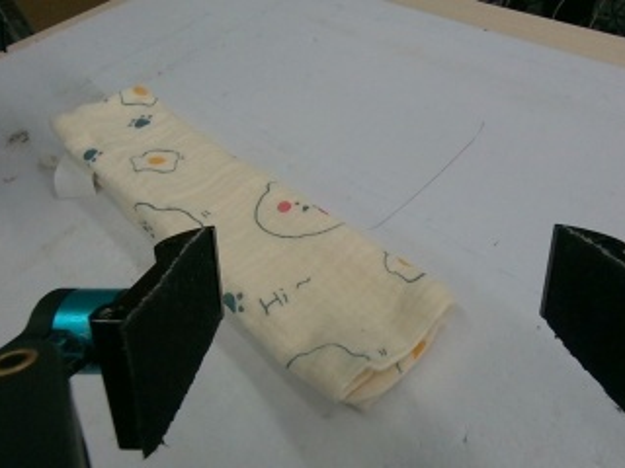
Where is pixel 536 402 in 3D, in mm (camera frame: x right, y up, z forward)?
(90, -68, 166)

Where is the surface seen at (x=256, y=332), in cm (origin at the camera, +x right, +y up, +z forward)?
(-2.4, -4.3, 18.8)

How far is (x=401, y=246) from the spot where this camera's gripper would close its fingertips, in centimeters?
11.8

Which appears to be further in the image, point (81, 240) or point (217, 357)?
point (81, 240)

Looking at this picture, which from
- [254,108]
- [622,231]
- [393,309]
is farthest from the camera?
[254,108]

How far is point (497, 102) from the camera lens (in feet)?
0.944

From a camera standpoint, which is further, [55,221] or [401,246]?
[55,221]

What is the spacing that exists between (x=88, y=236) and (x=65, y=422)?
0.249 meters

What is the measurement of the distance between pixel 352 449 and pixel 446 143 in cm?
19.1

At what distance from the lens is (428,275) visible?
19.1 centimetres

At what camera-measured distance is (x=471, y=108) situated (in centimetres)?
28.8

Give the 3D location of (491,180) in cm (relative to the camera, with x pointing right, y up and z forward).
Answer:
(10.5, 3.2, 24.4)

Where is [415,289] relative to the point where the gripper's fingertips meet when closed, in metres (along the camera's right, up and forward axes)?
(0.030, -0.018, 0.074)

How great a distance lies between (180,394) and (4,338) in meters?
0.205

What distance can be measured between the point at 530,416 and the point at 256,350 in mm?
121

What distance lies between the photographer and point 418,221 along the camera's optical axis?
0.234 m

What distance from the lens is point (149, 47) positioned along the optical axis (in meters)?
0.430

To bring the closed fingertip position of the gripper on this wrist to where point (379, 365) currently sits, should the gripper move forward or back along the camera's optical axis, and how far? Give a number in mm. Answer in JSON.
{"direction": "forward", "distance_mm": 51}

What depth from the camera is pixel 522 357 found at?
17.8 centimetres

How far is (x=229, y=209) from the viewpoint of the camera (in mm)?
234

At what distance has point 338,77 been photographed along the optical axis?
0.340m

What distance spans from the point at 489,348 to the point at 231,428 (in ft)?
0.383

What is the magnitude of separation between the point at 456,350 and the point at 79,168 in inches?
10.52

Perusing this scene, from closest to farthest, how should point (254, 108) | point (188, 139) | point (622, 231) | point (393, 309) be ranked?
point (393, 309) → point (622, 231) → point (188, 139) → point (254, 108)

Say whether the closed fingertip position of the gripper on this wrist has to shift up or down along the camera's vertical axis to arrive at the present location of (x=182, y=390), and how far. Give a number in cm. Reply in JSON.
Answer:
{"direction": "down", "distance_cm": 2.4}

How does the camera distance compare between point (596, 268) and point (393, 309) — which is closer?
point (596, 268)

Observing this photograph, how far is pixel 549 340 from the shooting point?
180 mm
